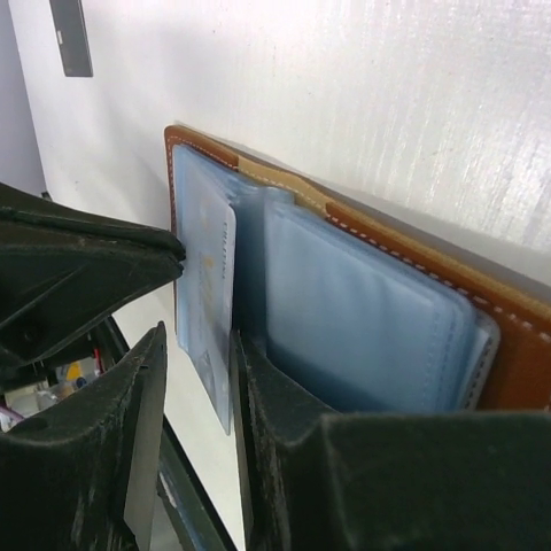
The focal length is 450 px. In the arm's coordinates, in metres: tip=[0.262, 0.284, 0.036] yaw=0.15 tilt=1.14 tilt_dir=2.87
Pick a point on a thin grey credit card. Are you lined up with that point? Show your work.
Thin grey credit card: at (69, 22)
Spot straight below the gripper: (218, 331)
Gap right in the picture ≈ -0.224 m
Gap up in the picture ≈ 0.099 m
Picture right, in the arm's axes = (cos(yaw), sin(yaw)) = (cos(0.15), sin(0.15)) = (0.989, 0.149)
Picture up, in the arm's axes = (-sin(yaw), cos(yaw)) = (-0.149, 0.989)
Move = gap right × picture right + gap up × picture up = -0.224 × (0.989, 0.149) + 0.099 × (-0.149, 0.989) = (-0.236, 0.065) m
Target = tip + move = (0.262, 0.284) + (-0.236, 0.065) = (0.026, 0.349) m
Length of the move = √((-0.236)² + 0.065²) = 0.245 m
Lined up (within 0.02 m)? 0.245 ≥ 0.02, so no
